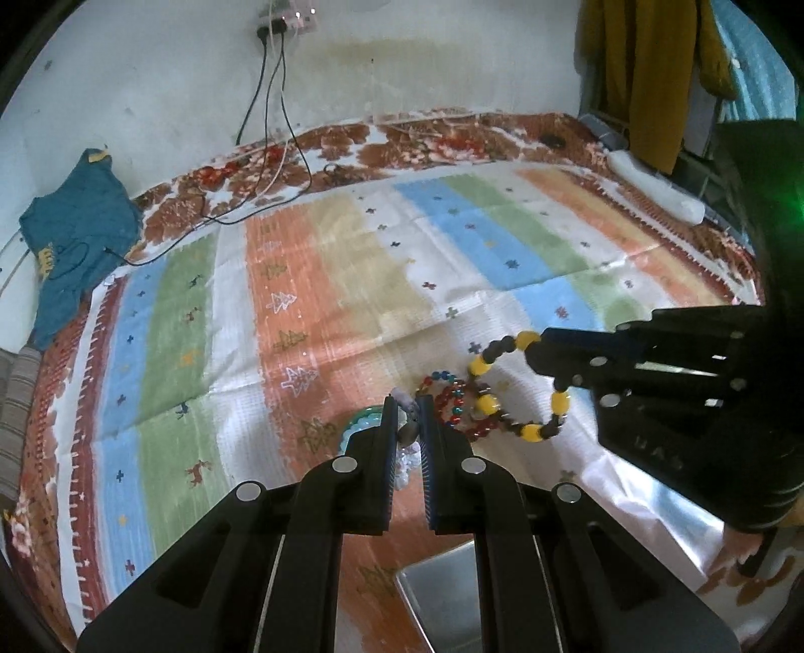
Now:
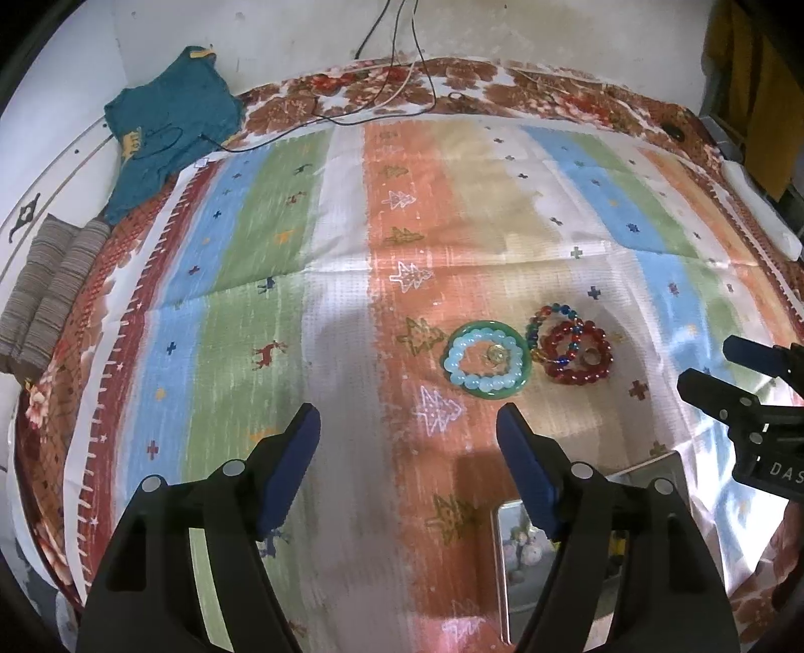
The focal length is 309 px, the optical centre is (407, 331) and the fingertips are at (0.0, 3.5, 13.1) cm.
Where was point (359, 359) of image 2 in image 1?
[269, 467]
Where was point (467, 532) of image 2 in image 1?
[398, 591]
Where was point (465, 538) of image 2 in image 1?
[397, 596]
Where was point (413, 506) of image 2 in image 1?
[343, 580]
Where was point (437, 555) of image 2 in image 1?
[377, 615]
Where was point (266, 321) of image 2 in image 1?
[189, 446]
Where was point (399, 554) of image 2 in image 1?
[345, 620]
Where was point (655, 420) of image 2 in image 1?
[558, 452]
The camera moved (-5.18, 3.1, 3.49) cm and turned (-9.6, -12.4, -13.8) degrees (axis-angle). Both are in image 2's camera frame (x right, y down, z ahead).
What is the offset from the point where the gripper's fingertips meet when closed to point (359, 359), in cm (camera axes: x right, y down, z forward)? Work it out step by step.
Same point in image 1: (269, 467)
Lens distortion: too large to triangulate
Depth by eye ≈ 25.1 cm
Right of the camera = (x - centre x) · depth / focal length = (359 - 407) · 25.1 / 309 = -3.9 cm
Down from the camera = (y - centre y) · depth / focal length = (359 - 331) · 25.1 / 309 = 2.3 cm
Offset = (right, down, depth) - fingertips = (-3.9, 2.3, 25.1) - (0.0, 3.5, 13.1) = (-3.9, -1.2, 12.0) cm
Would the fingertips close on that exact spot? no
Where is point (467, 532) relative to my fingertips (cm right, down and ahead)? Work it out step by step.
Same point in image 1: (398, 591)
Lens distortion: too large to triangulate
Depth by eye ≈ 18.0 cm
Right of the camera ≈ 4.1 cm
Down from the camera ≈ 14.0 cm
Offset = (right, down, depth) - fingertips = (4.1, 14.0, 18.0) - (0.0, 3.5, 13.1) = (4.1, 10.5, 4.9) cm
Would the fingertips close on that exact spot? no
